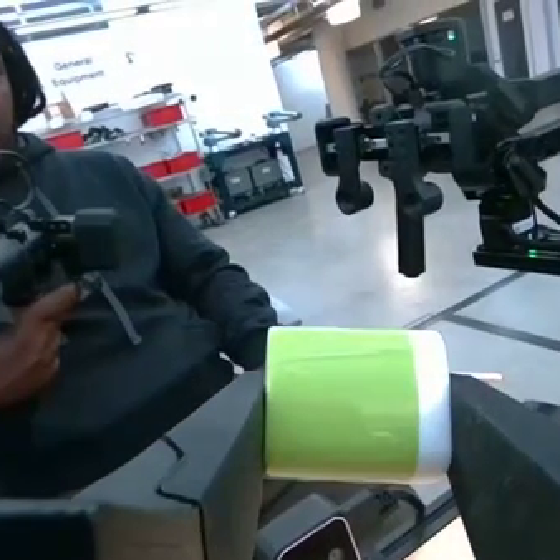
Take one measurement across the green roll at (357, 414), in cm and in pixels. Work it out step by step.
True span ≈ 2.9 cm
Edges: (357, 330), (357, 481)
Span in the image = 481 - 330 = 151 px
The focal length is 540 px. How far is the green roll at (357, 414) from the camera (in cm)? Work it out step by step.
Distance = focal length × true span / span in the image = 540 × 2.9 / 151 = 10.4 cm
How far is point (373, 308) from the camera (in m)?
2.879
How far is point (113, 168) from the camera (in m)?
0.697
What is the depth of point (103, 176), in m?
0.682
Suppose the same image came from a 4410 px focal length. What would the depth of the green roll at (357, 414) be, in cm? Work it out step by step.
Distance = focal length × true span / span in the image = 4410 × 2.9 / 151 = 84.7 cm
